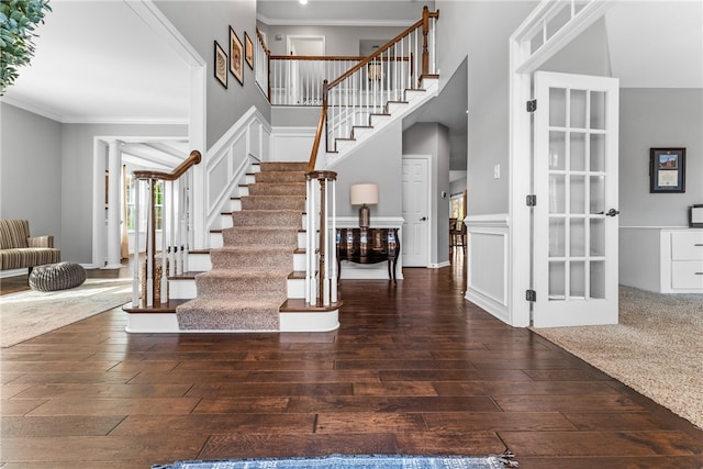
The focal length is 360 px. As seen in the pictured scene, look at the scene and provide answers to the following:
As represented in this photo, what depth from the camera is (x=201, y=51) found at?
3484mm

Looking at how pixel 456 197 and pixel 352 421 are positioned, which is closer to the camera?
pixel 352 421

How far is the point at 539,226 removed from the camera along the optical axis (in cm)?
265

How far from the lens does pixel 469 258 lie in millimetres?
3650

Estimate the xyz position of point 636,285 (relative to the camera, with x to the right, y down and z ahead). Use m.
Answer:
(3.32, 0.59, 4.21)

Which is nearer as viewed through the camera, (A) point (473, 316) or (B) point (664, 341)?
(B) point (664, 341)

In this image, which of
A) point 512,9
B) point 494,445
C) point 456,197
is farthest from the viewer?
point 456,197

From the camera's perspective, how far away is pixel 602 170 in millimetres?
2740

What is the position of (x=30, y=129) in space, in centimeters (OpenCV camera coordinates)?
(-498, -164, 561)

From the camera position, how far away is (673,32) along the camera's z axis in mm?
3613

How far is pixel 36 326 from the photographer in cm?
261

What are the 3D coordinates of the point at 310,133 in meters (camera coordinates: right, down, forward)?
(-0.69, -1.69, 6.05)

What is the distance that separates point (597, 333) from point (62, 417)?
9.83ft

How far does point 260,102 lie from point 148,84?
57.9 inches

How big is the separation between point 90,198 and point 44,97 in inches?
66.3

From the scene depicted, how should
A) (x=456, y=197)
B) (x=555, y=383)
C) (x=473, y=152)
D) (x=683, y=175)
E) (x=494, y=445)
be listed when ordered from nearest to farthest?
1. (x=494, y=445)
2. (x=555, y=383)
3. (x=473, y=152)
4. (x=683, y=175)
5. (x=456, y=197)

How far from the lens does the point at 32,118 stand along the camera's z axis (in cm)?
564

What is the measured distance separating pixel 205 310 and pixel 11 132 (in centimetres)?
529

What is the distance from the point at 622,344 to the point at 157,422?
2563 millimetres

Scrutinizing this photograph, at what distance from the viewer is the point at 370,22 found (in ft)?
24.9

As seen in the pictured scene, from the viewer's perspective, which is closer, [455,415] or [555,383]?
[455,415]

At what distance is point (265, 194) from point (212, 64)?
4.88 ft

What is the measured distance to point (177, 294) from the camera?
9.48 ft
